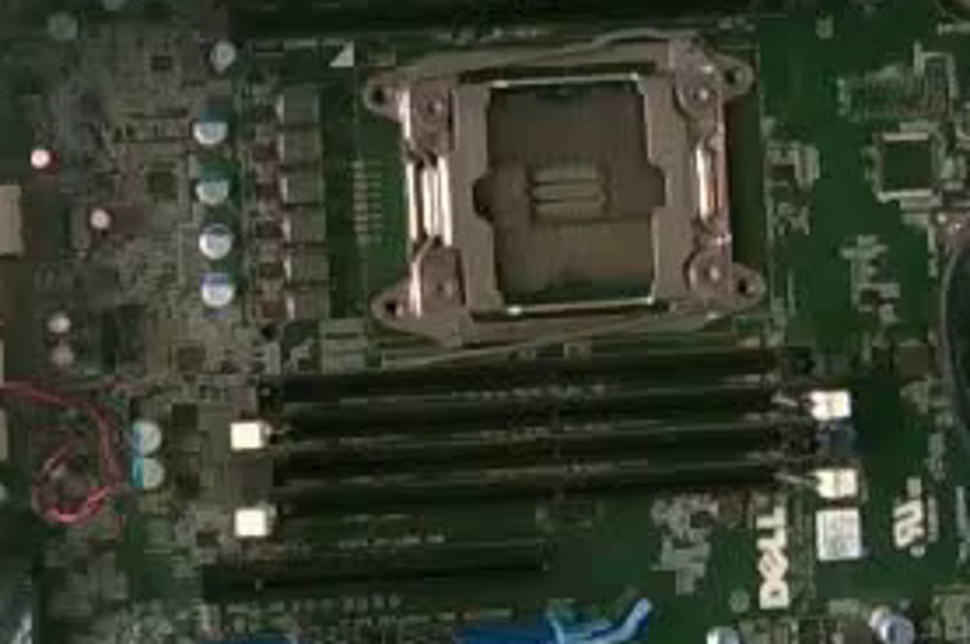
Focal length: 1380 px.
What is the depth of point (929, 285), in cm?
36.5
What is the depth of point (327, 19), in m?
0.361
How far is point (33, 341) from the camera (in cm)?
35.5
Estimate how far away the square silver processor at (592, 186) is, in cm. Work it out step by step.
True size ≈ 8.3 cm
Edges: (409, 201), (727, 176)
Size in the image = √((727 − 409)² + (201 − 176)²) = 319 px
Depth = focal length × true size ÷ size in the image = 1380 × 8.3 ÷ 319 = 35.9 cm
